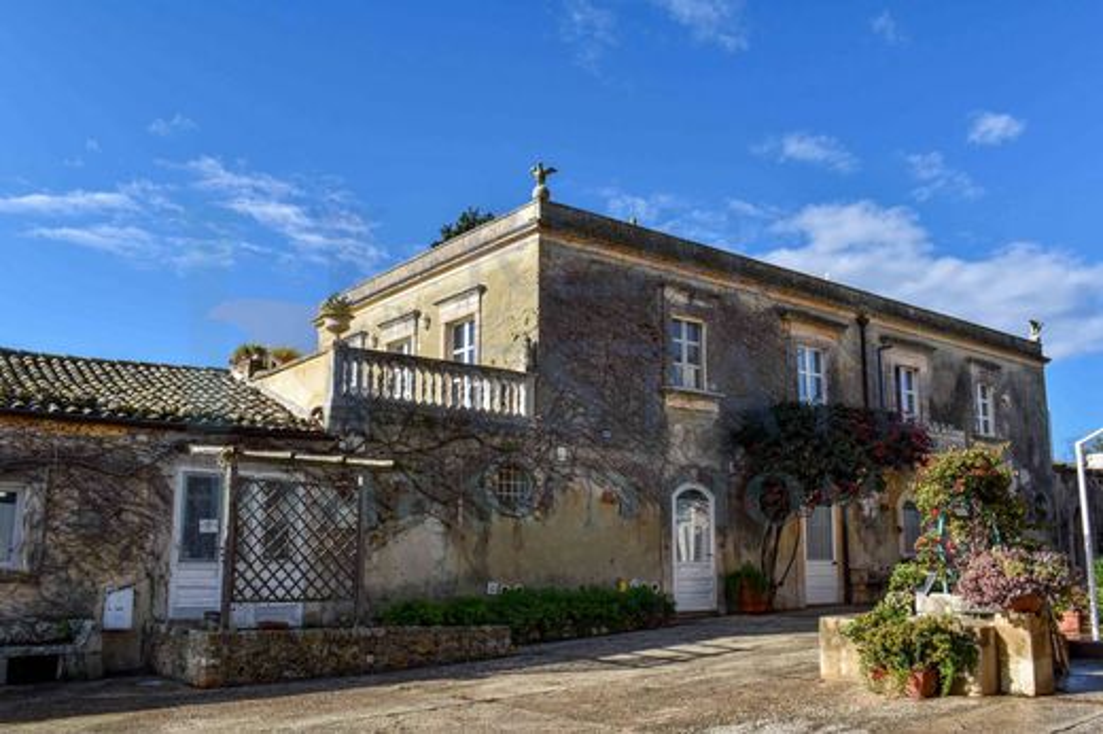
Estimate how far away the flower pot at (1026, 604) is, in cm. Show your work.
Endpoints: (1007, 603), (1045, 605)
True size ~ 33.1 cm
Size in the image = sqrt((1045 - 1007)**2 + (605 - 603)**2) = 38 px
Focal length ~ 1030 px
Distance from the camera = focal length * true size / size in the image = 1030 * 33.1 / 38 = 897.2 cm
